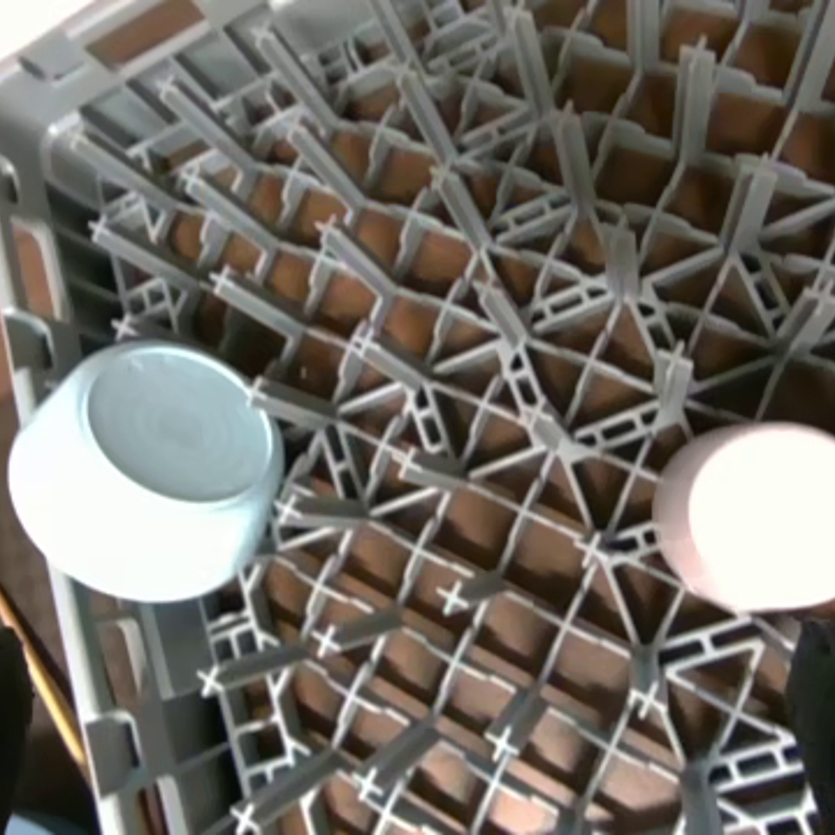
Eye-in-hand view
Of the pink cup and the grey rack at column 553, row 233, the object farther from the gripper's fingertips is the grey rack.
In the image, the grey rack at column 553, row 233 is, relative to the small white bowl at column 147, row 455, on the right.
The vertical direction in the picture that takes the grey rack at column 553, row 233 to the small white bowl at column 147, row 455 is down.
